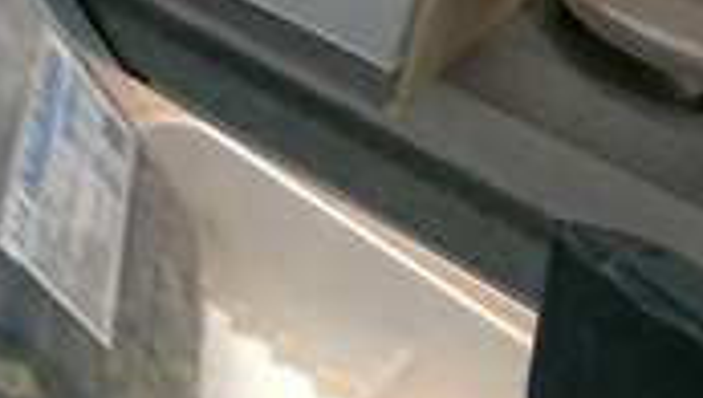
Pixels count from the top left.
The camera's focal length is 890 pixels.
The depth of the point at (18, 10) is 10.8 inches.
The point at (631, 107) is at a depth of 69.9 inches.
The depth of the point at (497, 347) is 13.1 inches.
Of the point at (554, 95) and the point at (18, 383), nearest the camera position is the point at (18, 383).
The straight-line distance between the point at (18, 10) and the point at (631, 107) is 63.9 inches.
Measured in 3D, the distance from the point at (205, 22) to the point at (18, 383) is 61.8 inches.
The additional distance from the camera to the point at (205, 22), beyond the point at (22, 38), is 57.9 inches.
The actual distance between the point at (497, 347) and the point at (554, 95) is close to 58.4 inches.
